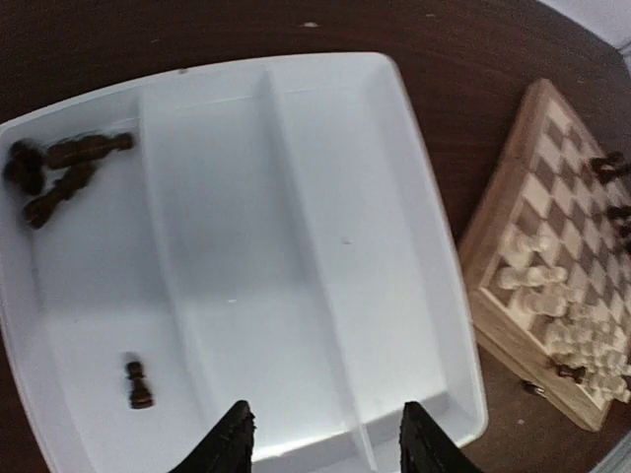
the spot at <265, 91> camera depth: 200 mm
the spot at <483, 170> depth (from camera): 260 mm
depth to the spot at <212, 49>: 211 mm
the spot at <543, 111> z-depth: 265 mm
